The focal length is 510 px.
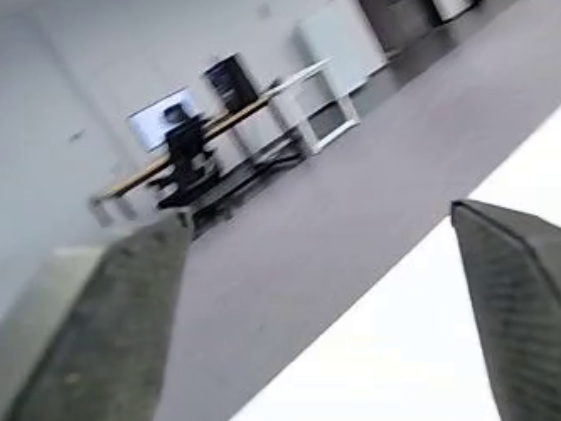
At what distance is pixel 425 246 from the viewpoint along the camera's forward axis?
564 mm

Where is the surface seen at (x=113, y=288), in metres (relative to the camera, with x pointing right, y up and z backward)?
(-0.023, -0.011, -0.070)

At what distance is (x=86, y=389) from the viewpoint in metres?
0.066

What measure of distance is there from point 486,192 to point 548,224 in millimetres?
565

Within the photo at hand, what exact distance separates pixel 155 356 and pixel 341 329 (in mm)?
434

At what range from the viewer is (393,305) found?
495mm

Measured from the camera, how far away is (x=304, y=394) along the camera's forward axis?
43.8 cm

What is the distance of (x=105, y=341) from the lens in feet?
0.226

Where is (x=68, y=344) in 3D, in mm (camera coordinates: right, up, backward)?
(-26, -16, -62)

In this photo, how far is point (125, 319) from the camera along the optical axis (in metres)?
0.073

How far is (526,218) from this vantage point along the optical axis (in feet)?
0.251

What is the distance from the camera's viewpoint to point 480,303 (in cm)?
8.4

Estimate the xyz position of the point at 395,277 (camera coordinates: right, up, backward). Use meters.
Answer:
(0.121, -0.070, -0.539)

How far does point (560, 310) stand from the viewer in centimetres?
6.1
